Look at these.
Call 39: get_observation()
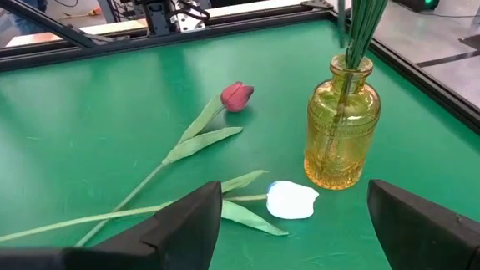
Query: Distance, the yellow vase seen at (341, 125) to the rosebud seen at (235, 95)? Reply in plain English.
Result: I'd say 17.7 centimeters.
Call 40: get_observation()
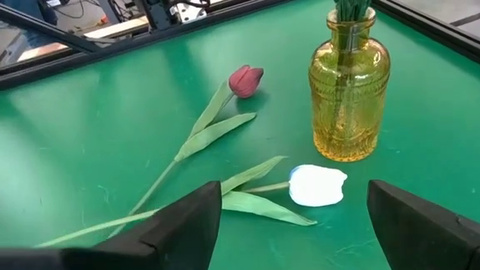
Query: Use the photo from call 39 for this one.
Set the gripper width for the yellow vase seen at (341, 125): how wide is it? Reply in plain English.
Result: That'd be about 5.8 centimeters.
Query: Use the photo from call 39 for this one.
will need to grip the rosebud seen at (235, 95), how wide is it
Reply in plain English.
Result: Approximately 3.6 centimeters.
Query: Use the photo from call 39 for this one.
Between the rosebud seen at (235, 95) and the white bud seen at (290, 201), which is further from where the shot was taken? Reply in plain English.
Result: I'd go with the rosebud.
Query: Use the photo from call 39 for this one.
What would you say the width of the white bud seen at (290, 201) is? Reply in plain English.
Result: 4.6 centimeters, roughly.
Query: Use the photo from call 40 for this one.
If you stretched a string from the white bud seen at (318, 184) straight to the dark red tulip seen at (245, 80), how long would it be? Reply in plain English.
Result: Approximately 17.2 centimeters.
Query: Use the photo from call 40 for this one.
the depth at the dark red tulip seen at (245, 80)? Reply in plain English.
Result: About 33.4 centimeters.
